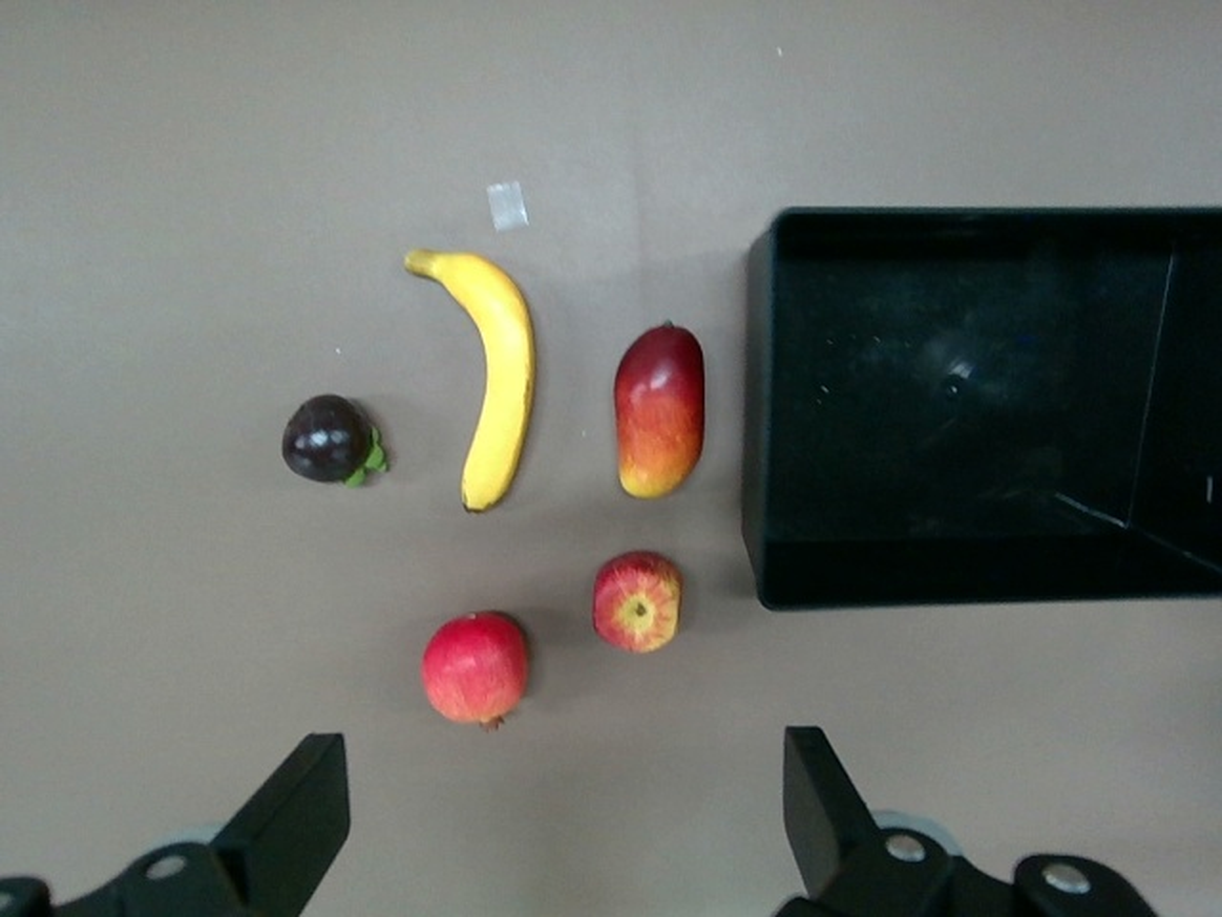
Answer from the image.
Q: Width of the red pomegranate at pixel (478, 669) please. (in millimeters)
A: 78mm.
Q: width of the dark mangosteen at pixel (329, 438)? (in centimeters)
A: 6.5cm.
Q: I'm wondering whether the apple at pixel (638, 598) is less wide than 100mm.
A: Yes.
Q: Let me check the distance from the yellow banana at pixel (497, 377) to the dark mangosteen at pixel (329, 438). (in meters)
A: 0.120m.
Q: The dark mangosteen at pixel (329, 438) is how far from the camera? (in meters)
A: 0.496m.
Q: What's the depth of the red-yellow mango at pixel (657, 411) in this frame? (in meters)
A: 0.493m.
